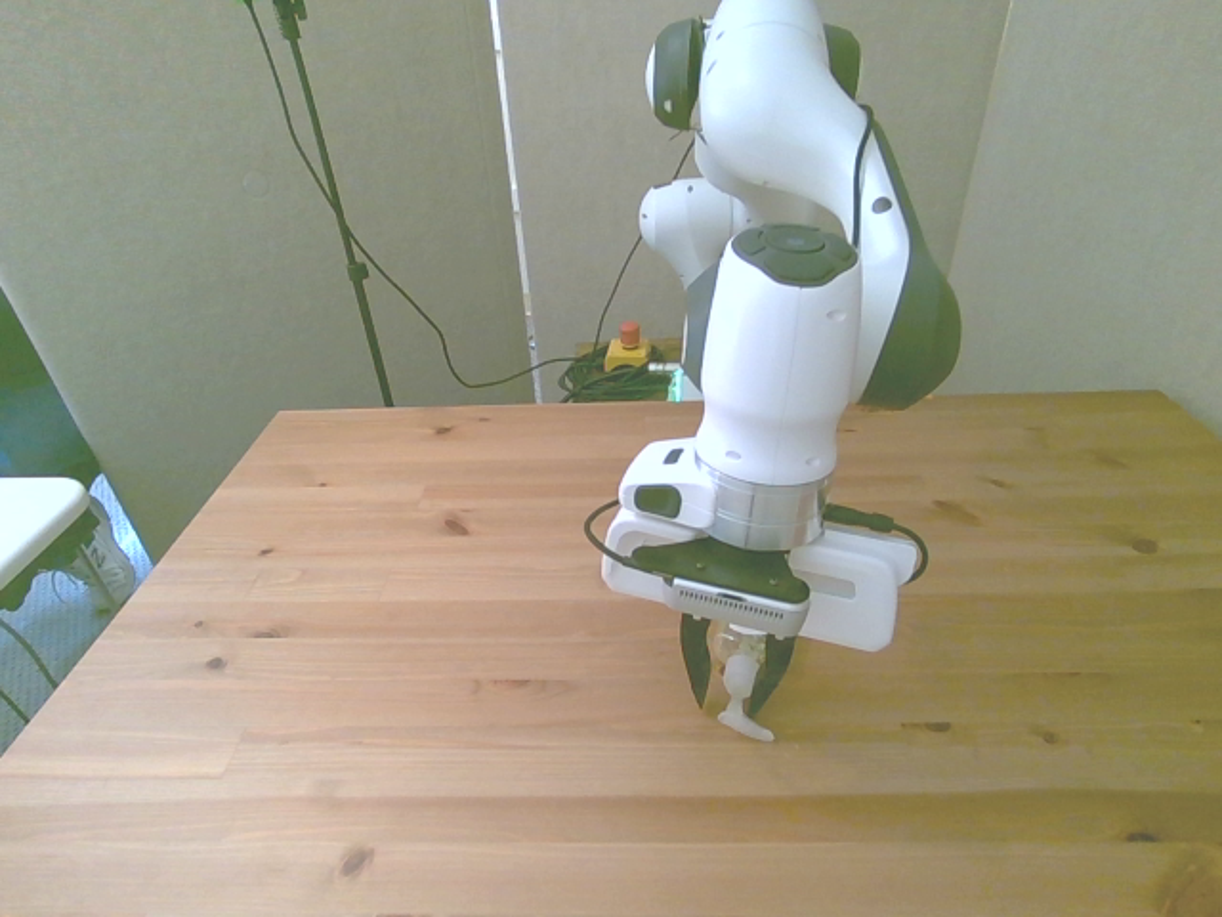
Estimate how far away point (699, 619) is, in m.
0.532
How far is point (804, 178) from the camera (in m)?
0.595
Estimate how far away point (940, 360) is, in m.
0.477
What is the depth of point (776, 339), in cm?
39.2
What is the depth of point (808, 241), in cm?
40.8
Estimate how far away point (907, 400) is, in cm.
49.3
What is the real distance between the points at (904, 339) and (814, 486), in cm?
11.6
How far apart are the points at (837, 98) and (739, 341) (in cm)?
29.1
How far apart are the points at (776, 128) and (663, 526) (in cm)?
32.4
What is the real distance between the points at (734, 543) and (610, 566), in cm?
10.6
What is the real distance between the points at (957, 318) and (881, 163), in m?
0.148
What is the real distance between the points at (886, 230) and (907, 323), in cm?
9.4
